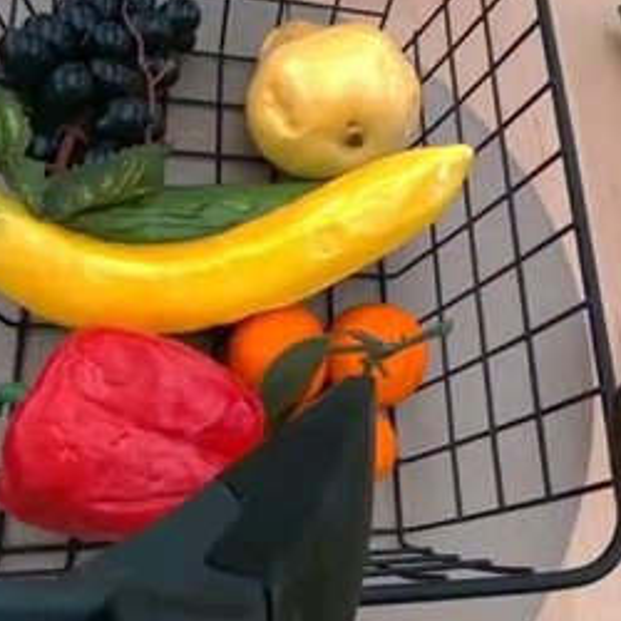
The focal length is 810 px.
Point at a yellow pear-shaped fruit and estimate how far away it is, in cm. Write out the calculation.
Pixel: (329, 95)
Opposite edges: (244, 99), (421, 99)
Size in the image = 421 − 244 = 177 px
True size ≈ 7.6 cm
Distance from the camera = focal length × true size ÷ size in the image = 810 × 7.6 ÷ 177 = 34.8 cm
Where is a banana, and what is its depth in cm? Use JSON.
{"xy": [214, 249], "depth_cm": 27.9}
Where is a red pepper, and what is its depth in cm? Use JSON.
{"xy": [125, 430], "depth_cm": 25.1}
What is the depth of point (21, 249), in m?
0.26
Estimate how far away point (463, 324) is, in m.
0.38
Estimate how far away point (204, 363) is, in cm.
26.6
